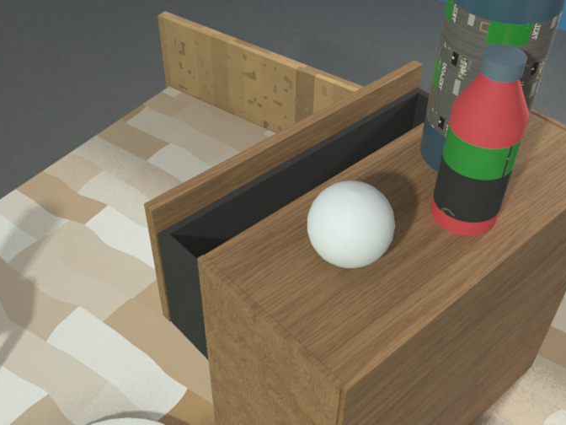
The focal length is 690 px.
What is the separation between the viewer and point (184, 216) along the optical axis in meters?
0.63

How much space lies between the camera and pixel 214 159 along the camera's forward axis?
1.17 m

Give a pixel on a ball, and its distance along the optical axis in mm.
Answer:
(350, 224), 494 mm

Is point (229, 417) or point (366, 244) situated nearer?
point (366, 244)

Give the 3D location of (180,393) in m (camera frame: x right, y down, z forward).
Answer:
(-0.125, 0.220, 0.842)

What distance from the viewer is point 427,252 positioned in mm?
553

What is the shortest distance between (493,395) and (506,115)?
0.44 meters

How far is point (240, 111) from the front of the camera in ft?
4.11

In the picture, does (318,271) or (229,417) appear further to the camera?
(229,417)

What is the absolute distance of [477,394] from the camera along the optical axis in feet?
2.44

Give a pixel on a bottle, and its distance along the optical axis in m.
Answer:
(482,144), 0.504 m

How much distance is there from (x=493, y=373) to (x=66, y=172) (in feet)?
2.44

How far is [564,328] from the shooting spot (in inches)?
36.22

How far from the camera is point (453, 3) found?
533 millimetres

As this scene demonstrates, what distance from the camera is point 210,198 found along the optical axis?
644mm

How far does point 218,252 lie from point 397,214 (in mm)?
155

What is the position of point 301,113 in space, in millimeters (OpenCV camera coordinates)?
(32, -167, 1163)

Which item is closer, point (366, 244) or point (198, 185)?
point (366, 244)

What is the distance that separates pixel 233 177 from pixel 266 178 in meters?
0.04
